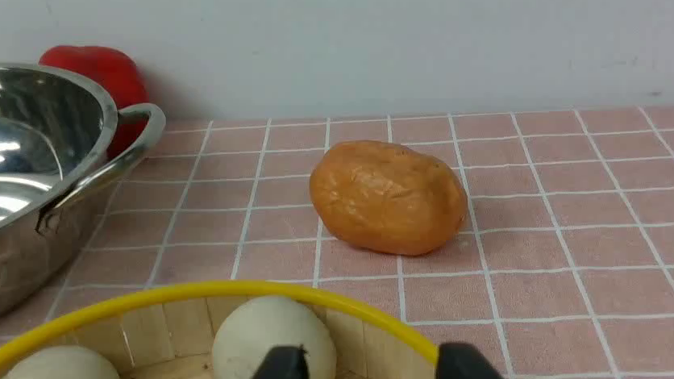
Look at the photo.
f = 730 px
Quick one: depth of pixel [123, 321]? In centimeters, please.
32.3cm
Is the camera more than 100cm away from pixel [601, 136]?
No
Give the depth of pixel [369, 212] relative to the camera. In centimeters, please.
40.1cm
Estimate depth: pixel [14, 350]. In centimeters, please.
29.6cm
